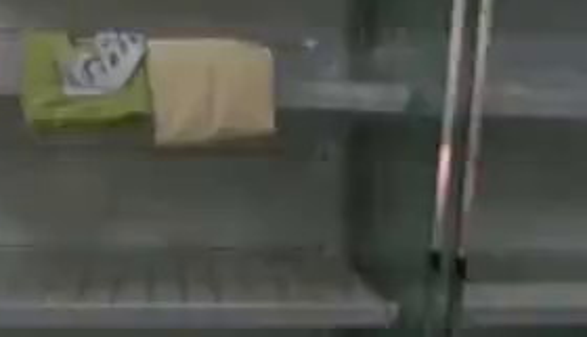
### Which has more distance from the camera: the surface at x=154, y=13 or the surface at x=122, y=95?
the surface at x=154, y=13

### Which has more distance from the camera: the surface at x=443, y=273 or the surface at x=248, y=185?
the surface at x=248, y=185

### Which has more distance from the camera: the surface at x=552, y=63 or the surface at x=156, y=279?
the surface at x=552, y=63

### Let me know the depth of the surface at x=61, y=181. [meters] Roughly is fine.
1.4 m

